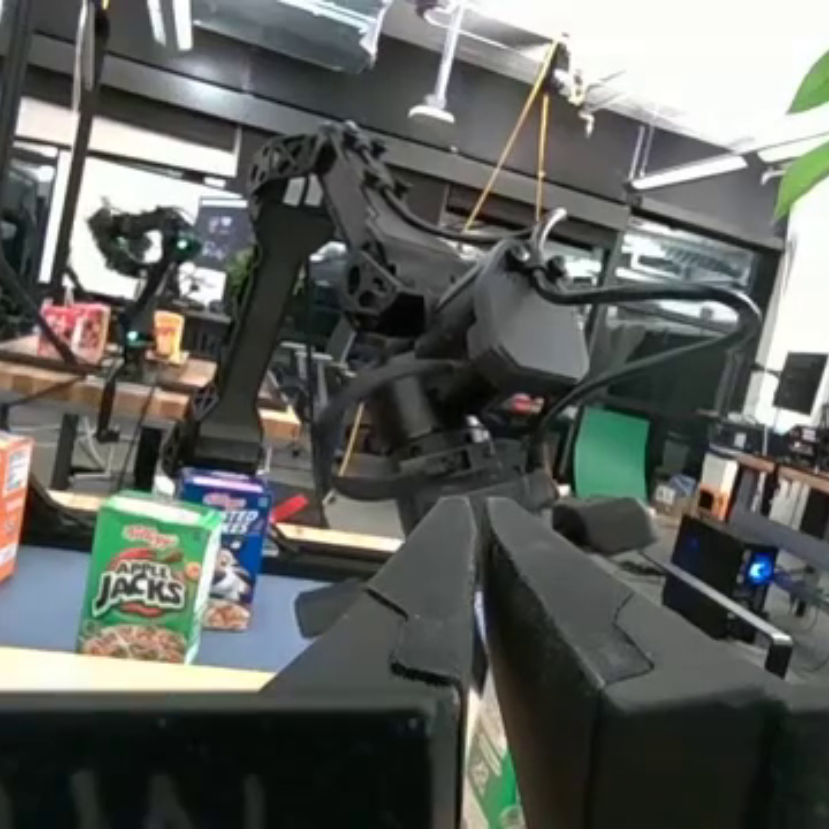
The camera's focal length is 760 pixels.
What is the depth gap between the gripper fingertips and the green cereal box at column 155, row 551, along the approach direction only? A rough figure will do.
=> Approximately 33 centimeters.
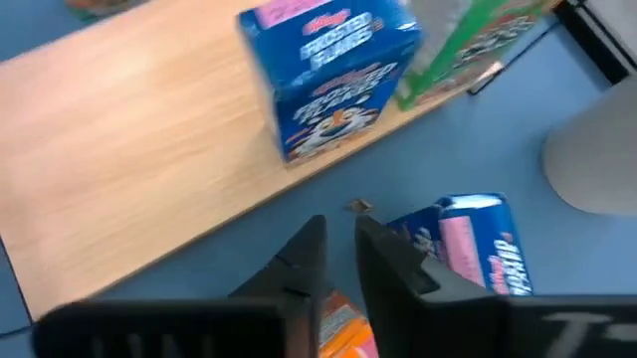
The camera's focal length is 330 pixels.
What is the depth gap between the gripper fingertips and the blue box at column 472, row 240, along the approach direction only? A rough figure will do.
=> Approximately 4 centimeters.
